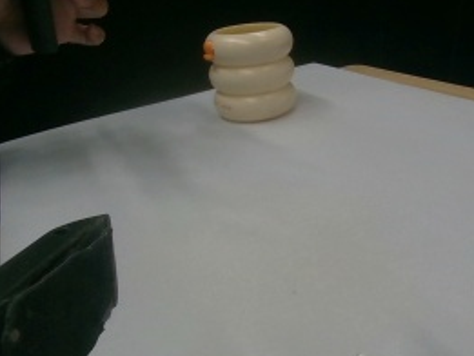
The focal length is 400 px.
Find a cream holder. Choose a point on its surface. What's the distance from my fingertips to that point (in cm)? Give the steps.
Where the fingertips would meet: at (297, 231), depth ≈ 11.2 cm
Cream holder: at (246, 49), depth ≈ 42.9 cm
Forward = object depth - fingertip depth = 42.9 - 11.2 = 31.7 cm
Right of the fingertips ≈ -3.1 cm
Down from the fingertips ≈ -17.9 cm
Straight-line distance = √(forward² + right² + down²) = √(31.7² + (-3.1)² + (-17.9)²) = 36.5 cm
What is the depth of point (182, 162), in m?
0.401
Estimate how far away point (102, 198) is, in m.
0.353
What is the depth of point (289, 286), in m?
0.236
